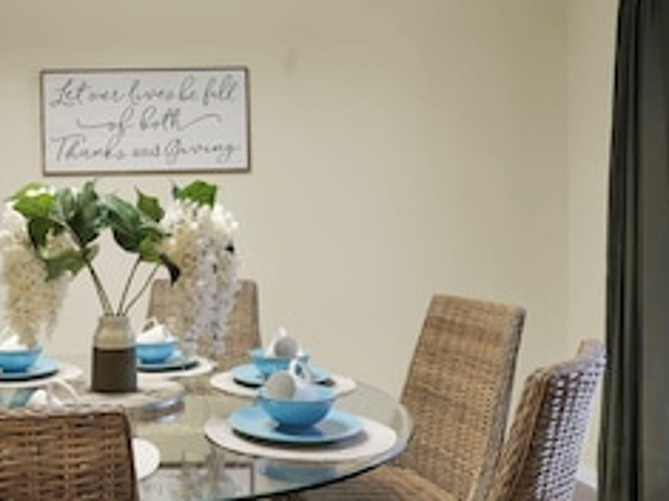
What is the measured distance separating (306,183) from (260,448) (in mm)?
2492

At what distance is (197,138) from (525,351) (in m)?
1.79

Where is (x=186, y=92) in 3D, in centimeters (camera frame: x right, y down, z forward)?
(-67, -72, 390)

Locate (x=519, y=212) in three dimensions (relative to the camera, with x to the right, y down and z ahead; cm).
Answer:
(81, -18, 431)

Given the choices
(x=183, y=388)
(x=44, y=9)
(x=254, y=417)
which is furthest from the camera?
(x=44, y=9)

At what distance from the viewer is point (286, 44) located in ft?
13.2

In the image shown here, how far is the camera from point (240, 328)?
303 centimetres

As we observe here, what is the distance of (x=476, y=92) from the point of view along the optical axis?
4244mm

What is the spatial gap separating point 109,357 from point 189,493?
0.70 metres

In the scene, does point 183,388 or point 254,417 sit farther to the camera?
point 183,388

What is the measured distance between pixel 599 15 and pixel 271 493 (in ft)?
10.5

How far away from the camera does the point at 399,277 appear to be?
4.19m

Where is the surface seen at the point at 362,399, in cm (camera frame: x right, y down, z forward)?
(5, 37, 225)

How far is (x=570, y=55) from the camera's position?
432cm

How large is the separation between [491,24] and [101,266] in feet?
6.91

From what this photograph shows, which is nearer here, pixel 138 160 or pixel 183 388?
pixel 183 388

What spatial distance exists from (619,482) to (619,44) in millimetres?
1684

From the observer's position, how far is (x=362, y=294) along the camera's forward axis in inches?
164

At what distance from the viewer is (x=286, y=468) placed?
1582 millimetres

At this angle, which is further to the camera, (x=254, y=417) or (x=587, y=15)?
(x=587, y=15)

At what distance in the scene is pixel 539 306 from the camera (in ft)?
14.3

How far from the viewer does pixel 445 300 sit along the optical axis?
2608 millimetres

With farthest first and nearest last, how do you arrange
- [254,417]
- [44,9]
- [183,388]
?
[44,9] → [183,388] → [254,417]
